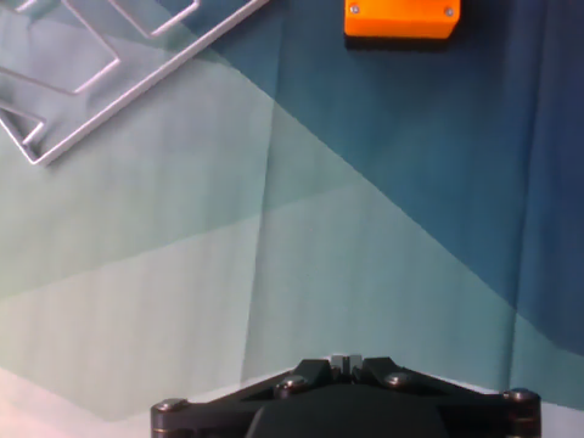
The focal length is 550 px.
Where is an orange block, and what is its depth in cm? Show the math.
Position in the image: (416, 23)
Edge pixels: (344, 19), (458, 19)
Size in pixels = 458 - 344 = 114 px
Physical size ~ 7.8 cm
Depth = focal length * physical size / size in pixels = 550 * 7.8 / 114 = 37.6 cm
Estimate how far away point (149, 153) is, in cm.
42.9
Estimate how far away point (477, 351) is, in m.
0.432
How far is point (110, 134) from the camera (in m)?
0.428
